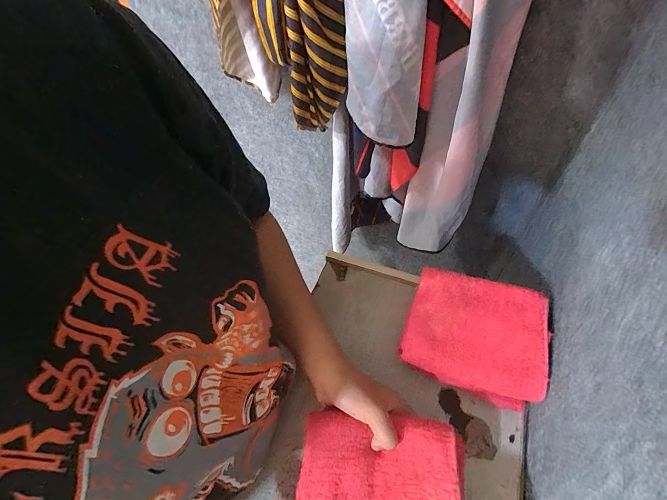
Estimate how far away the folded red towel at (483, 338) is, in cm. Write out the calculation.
Edges: (404, 325), (549, 361)
True size: about 18.0 cm
Apparent size = sqrt((549 - 404)^2 + (361 - 325)^2) = 149 px
Focal length: about 330 px
Depth = focal length * true size / apparent size = 330 * 18.0 / 149 = 39.9 cm
